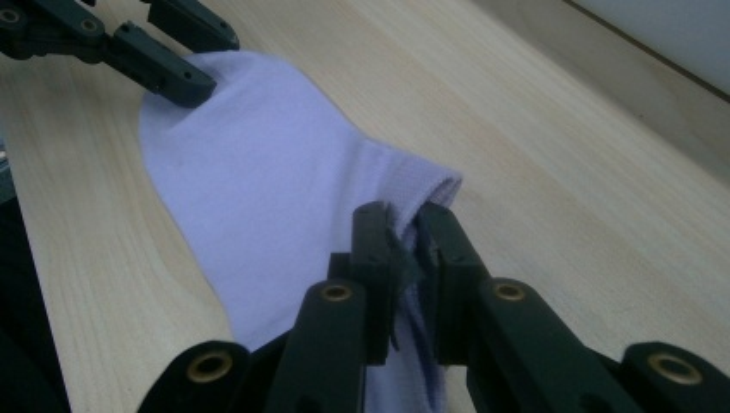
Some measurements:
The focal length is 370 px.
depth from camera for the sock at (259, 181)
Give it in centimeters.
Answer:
15.9 centimeters
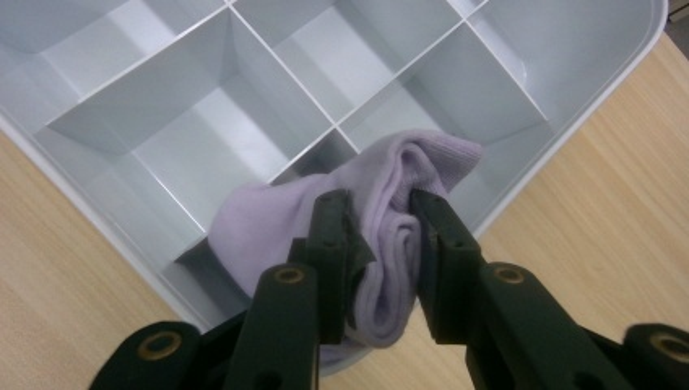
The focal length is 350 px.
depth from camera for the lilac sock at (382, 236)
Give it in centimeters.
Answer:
8.8 centimeters
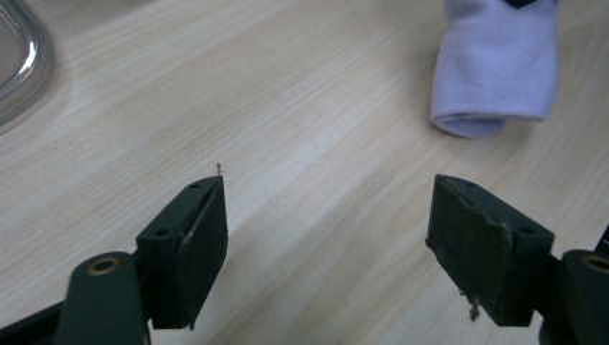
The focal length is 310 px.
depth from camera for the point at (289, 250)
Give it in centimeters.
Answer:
11.9 centimeters
